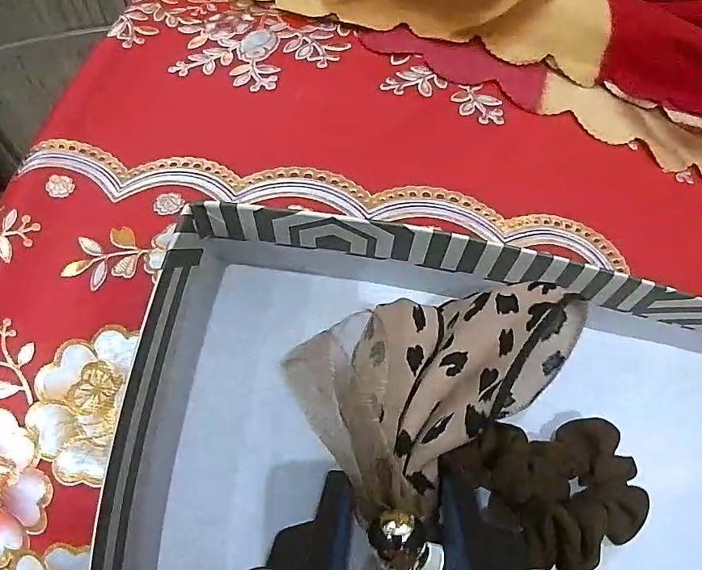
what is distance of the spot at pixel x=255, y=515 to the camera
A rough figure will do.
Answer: approximately 14 centimetres
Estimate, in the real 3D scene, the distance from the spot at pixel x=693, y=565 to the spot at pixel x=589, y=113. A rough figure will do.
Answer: approximately 20 centimetres
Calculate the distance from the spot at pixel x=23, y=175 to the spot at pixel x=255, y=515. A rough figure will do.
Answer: approximately 17 centimetres
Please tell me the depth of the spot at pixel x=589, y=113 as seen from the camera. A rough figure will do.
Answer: approximately 21 centimetres
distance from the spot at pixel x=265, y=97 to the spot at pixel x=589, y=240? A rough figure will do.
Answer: approximately 15 centimetres
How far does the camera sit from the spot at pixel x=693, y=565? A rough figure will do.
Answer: approximately 13 centimetres
